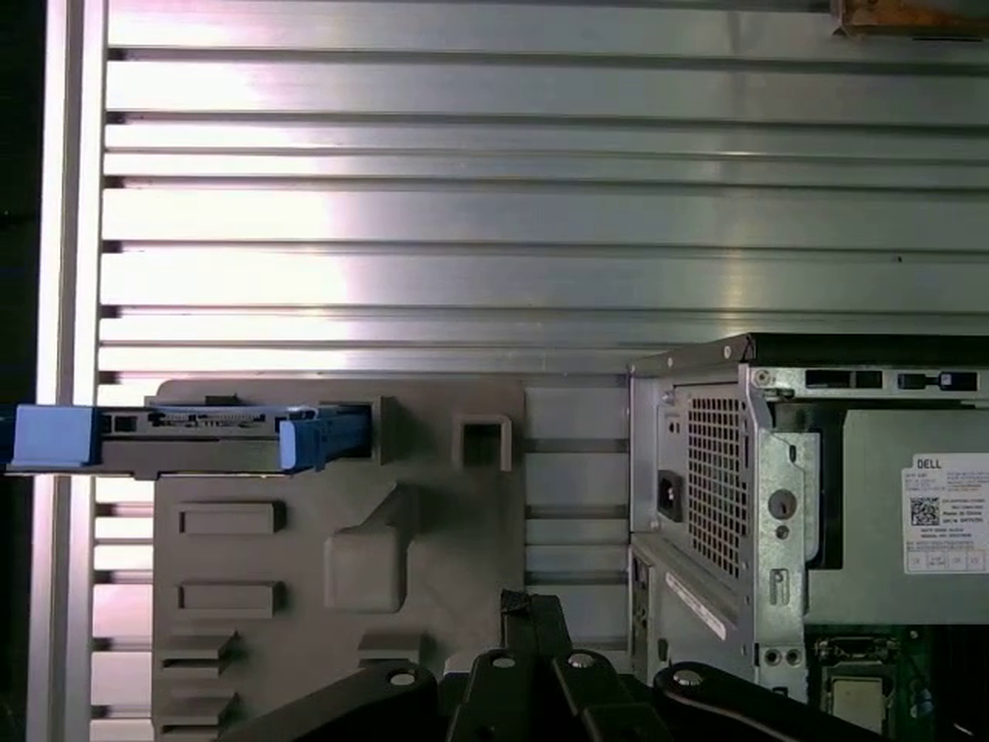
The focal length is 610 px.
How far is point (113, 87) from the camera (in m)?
0.37
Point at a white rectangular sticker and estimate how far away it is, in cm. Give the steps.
Location: (946, 486)
Endpoints: (945, 455), (945, 572)
Size in the image = 572 - 455 = 117 px
True size ≈ 4.2 cm
Distance = focal length * true size / size in the image = 610 * 4.2 / 117 = 21.9 cm
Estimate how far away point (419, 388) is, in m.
0.37
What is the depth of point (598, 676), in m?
0.10
